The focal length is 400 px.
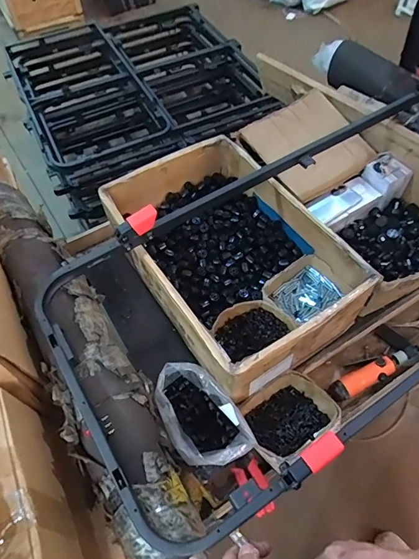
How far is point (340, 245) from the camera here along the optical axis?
2.536 ft

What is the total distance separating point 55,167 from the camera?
1505 millimetres

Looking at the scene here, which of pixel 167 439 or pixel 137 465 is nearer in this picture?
pixel 137 465

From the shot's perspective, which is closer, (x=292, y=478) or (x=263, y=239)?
(x=292, y=478)

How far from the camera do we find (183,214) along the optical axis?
96.3 centimetres

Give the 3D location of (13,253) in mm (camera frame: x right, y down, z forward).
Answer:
(-379, -50, 768)

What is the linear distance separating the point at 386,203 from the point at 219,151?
1.447ft

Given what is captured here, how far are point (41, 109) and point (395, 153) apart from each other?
1528mm

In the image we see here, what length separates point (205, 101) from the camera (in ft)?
7.93

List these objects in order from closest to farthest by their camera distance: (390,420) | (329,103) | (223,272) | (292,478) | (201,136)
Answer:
1. (292,478)
2. (223,272)
3. (329,103)
4. (390,420)
5. (201,136)

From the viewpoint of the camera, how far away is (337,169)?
3.230 ft

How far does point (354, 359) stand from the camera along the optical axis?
34.00 inches

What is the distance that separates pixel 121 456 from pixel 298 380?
1.217ft

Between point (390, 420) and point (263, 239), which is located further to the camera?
point (390, 420)

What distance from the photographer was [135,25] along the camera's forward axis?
235.1 cm

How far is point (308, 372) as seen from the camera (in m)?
0.83

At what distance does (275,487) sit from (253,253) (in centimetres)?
54.0

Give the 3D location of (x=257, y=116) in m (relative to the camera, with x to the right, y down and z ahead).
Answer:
(0.248, -0.841, 2.041)

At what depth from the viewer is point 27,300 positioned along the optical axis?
2.345 ft

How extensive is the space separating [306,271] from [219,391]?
1.154 feet

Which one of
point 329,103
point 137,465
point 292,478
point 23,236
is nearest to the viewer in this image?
point 292,478

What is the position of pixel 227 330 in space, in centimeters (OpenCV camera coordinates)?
(3.8, 10.5, 81.4)

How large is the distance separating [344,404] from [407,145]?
64.0 centimetres
